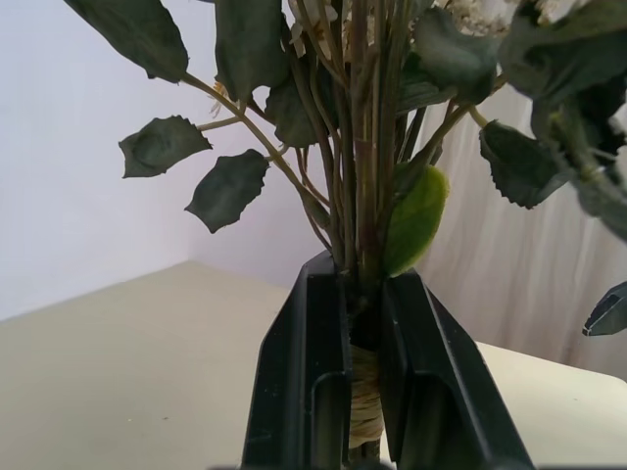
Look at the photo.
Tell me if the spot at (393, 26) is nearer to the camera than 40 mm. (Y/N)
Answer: N
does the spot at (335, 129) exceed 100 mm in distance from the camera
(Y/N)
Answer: N
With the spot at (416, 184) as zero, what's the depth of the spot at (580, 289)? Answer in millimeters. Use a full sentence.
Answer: The additional distance from the camera to the spot at (580, 289), beyond the spot at (416, 184), is 803 mm.
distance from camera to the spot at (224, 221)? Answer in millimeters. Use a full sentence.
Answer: In this image, the depth of the spot at (224, 221) is roughly 105 mm.
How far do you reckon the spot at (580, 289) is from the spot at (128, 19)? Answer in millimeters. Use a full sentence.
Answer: The spot at (580, 289) and the spot at (128, 19) are 1048 mm apart.
